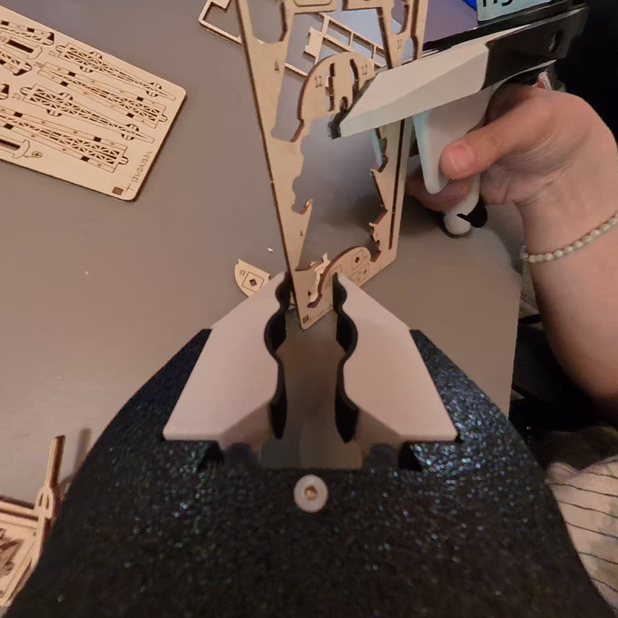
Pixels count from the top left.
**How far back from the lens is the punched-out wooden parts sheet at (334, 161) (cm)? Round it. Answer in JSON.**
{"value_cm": 20}

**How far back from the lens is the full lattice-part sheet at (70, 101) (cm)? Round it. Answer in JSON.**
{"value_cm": 15}

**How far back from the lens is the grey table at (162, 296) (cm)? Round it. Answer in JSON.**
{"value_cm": 14}

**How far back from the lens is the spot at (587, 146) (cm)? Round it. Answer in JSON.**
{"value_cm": 17}

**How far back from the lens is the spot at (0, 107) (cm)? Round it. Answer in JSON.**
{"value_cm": 14}

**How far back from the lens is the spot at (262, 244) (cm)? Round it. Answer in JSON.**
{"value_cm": 17}

